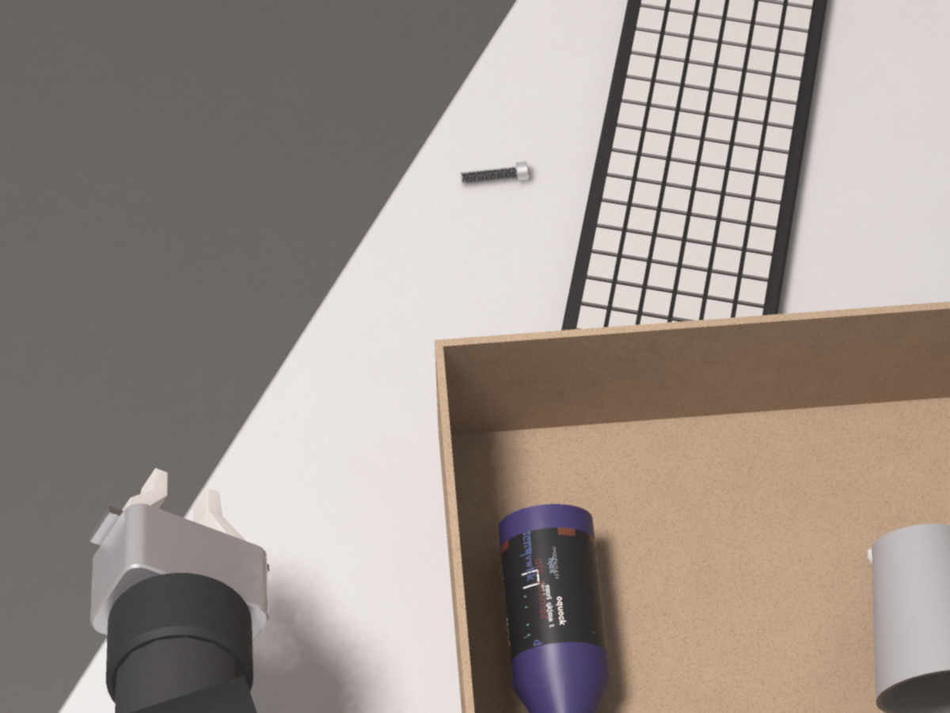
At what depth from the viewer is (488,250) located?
1646mm

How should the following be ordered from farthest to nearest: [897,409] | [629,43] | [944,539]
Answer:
[629,43]
[897,409]
[944,539]

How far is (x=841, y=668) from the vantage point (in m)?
1.513

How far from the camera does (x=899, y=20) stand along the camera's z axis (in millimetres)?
1726

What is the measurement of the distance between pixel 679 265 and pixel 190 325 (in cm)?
98.6

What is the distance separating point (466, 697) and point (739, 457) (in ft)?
0.922

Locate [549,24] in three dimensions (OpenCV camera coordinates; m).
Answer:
(0.050, -0.220, 1.726)

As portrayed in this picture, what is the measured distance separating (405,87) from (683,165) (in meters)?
1.027

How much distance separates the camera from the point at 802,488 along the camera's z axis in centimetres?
156.6

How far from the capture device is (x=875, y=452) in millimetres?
1576

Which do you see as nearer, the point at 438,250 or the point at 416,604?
the point at 416,604

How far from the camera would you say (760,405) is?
1581mm

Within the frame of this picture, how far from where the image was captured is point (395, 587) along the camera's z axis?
5.054 feet

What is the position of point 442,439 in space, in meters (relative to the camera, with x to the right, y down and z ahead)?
(-0.018, 0.046, 1.452)

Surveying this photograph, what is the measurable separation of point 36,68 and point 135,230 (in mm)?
223

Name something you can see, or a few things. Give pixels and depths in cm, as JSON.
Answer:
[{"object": "keyboard", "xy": [697, 162], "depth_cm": 165.9}]

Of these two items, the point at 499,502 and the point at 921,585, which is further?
the point at 499,502

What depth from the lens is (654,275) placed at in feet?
5.308
